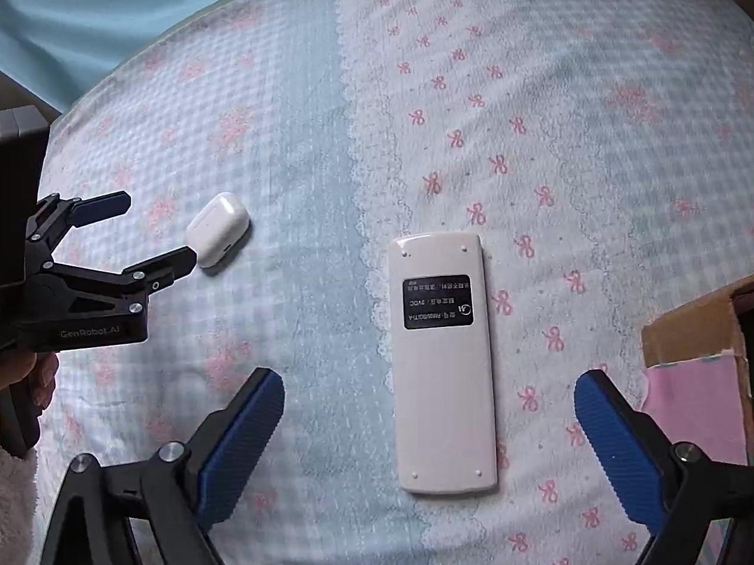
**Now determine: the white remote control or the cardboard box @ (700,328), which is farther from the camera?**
the white remote control

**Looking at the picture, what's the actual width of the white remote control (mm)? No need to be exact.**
55 mm

